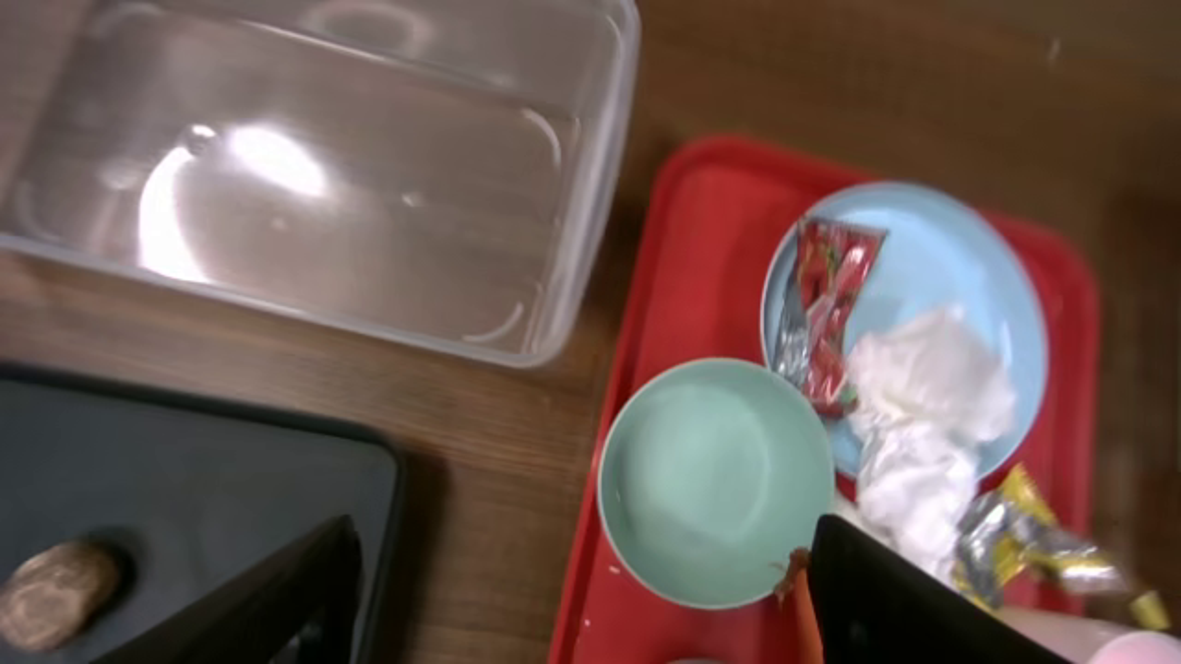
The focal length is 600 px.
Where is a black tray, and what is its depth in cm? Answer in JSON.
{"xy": [187, 478], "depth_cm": 30.0}
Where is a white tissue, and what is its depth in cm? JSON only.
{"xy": [936, 397], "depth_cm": 31.3}
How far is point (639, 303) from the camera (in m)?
0.346
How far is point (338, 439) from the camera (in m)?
0.314
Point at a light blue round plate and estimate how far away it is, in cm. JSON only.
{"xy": [715, 467], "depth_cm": 33.6}
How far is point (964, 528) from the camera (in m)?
0.330
